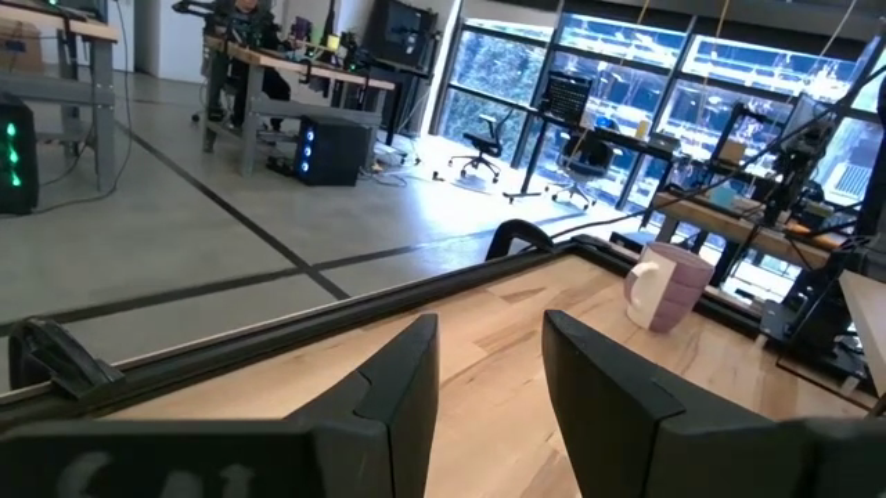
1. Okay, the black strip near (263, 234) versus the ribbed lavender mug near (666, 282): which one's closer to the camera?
ribbed lavender mug
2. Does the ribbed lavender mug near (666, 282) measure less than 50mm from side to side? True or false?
False.
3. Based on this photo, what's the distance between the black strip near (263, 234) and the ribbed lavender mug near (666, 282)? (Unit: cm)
220.0
